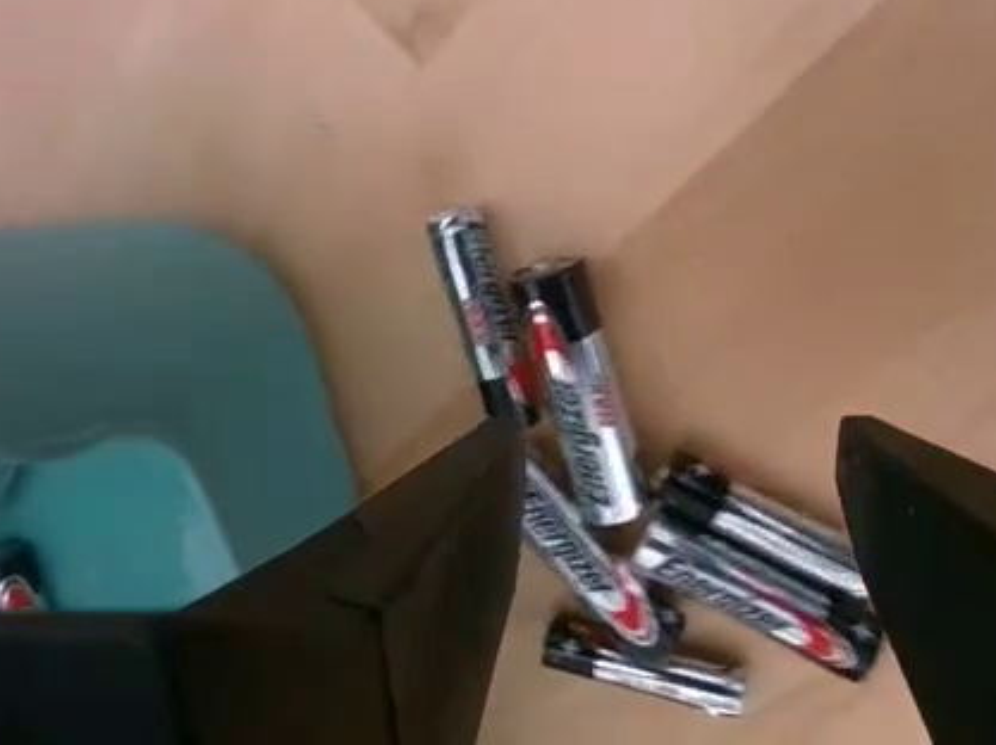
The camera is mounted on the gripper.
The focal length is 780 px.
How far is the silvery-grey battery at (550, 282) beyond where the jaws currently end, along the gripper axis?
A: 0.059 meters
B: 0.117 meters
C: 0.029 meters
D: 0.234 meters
C
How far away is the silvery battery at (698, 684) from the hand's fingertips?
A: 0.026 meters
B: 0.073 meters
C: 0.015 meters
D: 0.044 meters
B
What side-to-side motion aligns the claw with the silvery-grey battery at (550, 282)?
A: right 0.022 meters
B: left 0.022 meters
B
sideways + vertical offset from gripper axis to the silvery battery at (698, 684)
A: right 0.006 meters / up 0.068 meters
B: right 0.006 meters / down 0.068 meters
B
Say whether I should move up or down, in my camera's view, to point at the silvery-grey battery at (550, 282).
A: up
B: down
A
